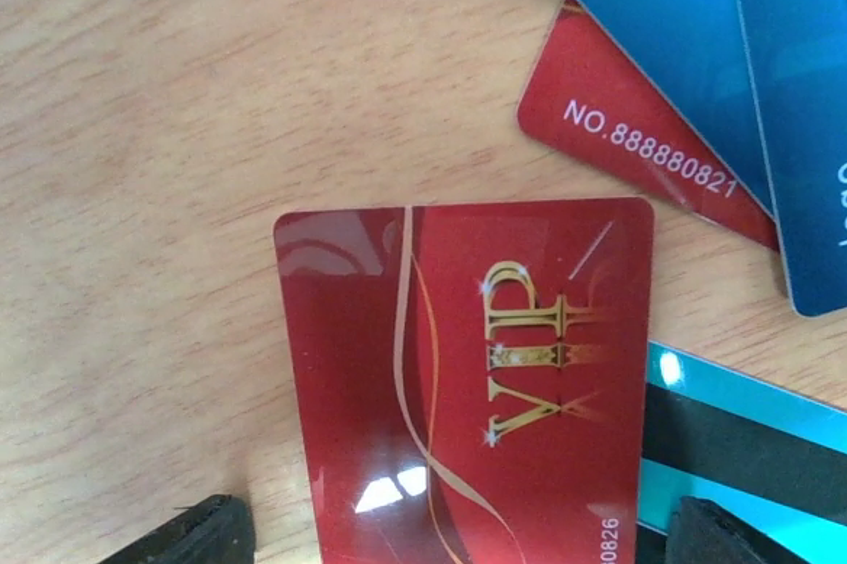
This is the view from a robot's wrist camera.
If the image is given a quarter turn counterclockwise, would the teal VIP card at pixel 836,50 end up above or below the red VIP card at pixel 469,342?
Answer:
above
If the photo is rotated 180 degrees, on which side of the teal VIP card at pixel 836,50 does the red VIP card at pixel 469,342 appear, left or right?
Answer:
right
